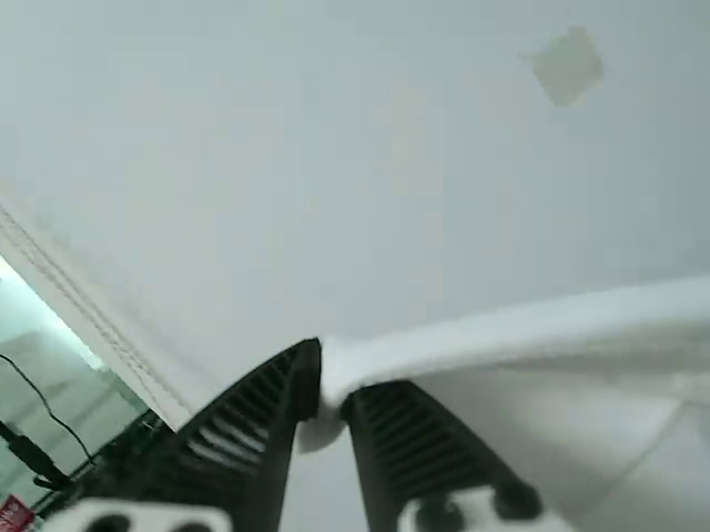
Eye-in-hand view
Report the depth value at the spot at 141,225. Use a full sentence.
The camera depth at the spot at 141,225 is 68.4 cm.
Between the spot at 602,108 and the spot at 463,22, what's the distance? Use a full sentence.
The distance of the spot at 602,108 from the spot at 463,22 is about 17.3 cm.
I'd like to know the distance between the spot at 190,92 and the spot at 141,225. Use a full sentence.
From the spot at 190,92 to the spot at 141,225 it is 19.1 cm.
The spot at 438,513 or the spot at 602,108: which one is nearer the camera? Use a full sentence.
Of the spot at 602,108 and the spot at 438,513, the one nearer the lens is the spot at 438,513.
